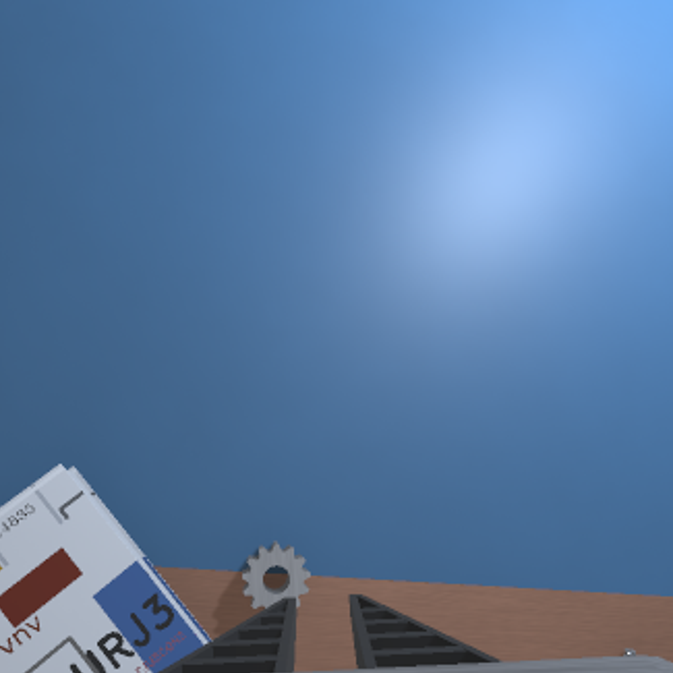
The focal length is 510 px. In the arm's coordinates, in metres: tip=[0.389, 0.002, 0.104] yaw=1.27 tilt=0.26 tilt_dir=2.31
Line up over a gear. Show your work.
Gear: pixel (264, 564)
Spot straight below the gripper: (292, 562)
Offset right in the image ~ -0.013 m
Offset up in the image ~ 0.000 m
Image right, in the arm's axes = (cos(yaw), sin(yaw)) = (cos(1.27), sin(1.27)) = (0.296, 0.955)
Image up, in the arm's axes = (-sin(yaw), cos(yaw)) = (-0.955, 0.296)
Move = offset right * image right + offset up * image up = -0.013 * (0.296, 0.955) + 0.000 * (-0.955, 0.296) = (-0.004, -0.012) m
Goal = tip + move = (0.389, 0.002) + (-0.004, -0.012) = (0.385, -0.010) m
Length of the move = sqrt((-0.004)**2 + (-0.012)**2) = 0.013 m
Already lined up (within 0.02 m)? 0.013 < 0.02, so yes
